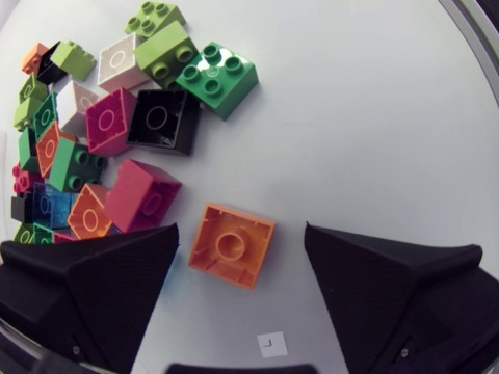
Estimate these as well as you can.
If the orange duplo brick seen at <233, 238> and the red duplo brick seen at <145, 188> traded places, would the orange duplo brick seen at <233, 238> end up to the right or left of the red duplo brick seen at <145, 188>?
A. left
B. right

A. left

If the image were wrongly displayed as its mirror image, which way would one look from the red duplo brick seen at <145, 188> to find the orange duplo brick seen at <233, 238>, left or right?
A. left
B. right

A. left

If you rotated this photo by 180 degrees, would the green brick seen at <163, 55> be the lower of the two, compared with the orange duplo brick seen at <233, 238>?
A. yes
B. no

A. yes

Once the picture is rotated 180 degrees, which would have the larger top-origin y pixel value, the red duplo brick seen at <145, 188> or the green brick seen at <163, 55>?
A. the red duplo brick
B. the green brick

B. the green brick

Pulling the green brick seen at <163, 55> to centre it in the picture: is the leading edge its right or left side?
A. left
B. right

B. right

